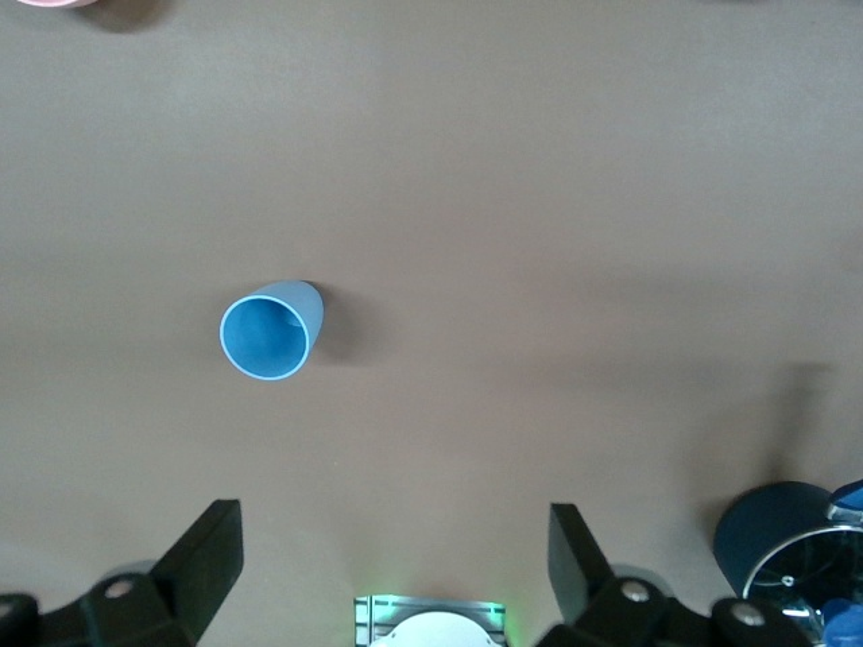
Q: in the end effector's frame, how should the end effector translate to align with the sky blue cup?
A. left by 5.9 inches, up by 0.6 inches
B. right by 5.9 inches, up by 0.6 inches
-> A
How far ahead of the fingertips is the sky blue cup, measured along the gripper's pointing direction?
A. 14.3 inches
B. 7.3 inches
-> A
